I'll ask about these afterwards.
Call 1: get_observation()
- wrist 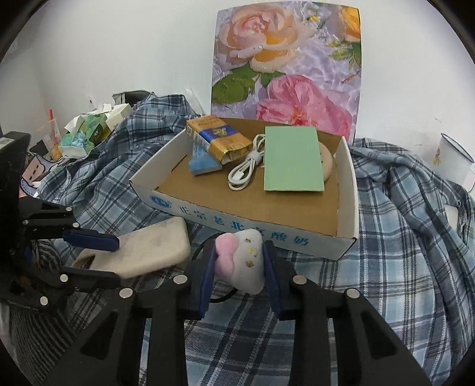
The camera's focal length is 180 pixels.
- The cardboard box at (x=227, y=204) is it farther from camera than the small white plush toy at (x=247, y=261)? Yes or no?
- yes
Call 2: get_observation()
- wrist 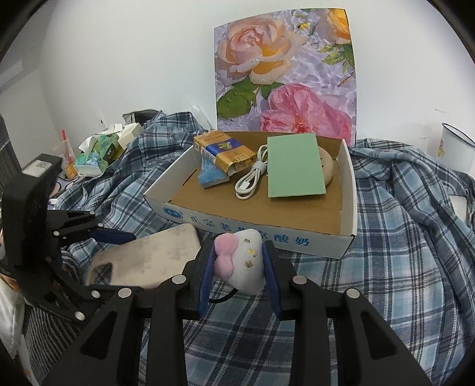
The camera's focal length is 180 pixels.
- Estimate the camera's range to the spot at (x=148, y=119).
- approx. 20.9 inches
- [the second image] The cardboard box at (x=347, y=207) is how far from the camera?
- approx. 6.3 inches
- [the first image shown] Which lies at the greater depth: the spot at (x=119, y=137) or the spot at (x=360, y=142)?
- the spot at (x=119, y=137)
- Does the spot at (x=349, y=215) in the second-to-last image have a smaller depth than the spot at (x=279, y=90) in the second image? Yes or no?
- yes
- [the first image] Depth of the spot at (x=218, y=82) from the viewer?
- approx. 13.0 inches
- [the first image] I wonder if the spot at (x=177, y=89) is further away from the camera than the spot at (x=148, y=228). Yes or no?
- yes
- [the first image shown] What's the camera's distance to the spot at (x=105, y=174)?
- approx. 10.9 inches
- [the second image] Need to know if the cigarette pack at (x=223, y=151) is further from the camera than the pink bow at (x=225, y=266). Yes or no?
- yes
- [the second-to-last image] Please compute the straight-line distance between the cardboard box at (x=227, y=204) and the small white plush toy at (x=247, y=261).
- approx. 4.3 inches
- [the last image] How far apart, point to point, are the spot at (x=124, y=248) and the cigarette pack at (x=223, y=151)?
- approx. 7.0 inches
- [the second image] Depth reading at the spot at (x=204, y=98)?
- approx. 18.3 inches
